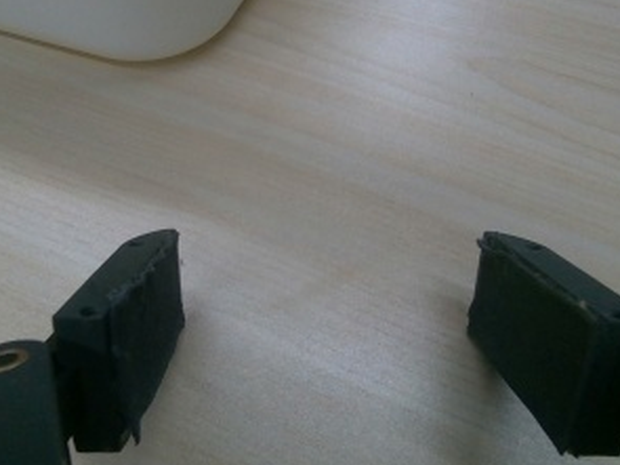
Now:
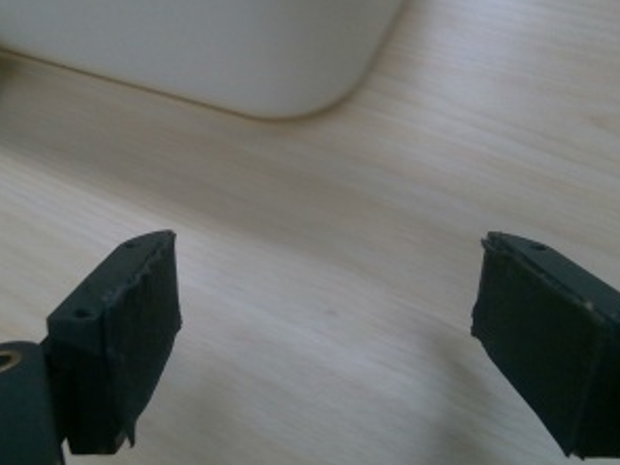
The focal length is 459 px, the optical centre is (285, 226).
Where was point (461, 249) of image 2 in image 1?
[329, 192]
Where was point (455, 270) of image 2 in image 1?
[321, 213]
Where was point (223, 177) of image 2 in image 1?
[82, 127]
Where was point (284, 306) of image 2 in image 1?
hidden
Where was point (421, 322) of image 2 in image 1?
[283, 267]
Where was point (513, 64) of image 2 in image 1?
[393, 7]
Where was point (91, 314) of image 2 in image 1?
on the gripper
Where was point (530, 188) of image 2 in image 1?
[401, 129]
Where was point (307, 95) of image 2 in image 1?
[170, 36]
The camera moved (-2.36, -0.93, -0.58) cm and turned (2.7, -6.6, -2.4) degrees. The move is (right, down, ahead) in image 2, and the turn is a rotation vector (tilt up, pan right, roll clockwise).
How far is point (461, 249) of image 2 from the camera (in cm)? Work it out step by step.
Match in image 1: (329, 192)
Lens distortion: small
Without the rotation = (329, 192) rotated by (-2.7, 6.6, 2.4) degrees = (384, 216)
Disparity in x = 384 - 461 = -77 px
Pixels from centre = 384 - 285 = 99 px
Depth = (focal length * move right - pixels from centre * move ahead) / disparity = (459 * (-2.36) - 99 * (-0.58)) / (-77) = (-1083.24 - (-57.42)) / (-77) = -1025.82 / (-77) = 13.3 cm
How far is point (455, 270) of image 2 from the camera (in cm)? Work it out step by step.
Match in image 1: (321, 213)
Lens distortion: small
Without the rotation = (321, 213) rotated by (-2.7, 6.6, 2.4) degrees = (375, 237)
Disparity in x = 375 - 455 = -80 px
Pixels from centre = 375 - 285 = 90 px
Depth = (focal length * move right - pixels from centre * move ahead) / disparity = (459 * (-2.36) - 90 * (-0.58)) / (-80) = (-1083.24 - (-52.2)) / (-80) = -1031.04 / (-80) = 12.9 cm
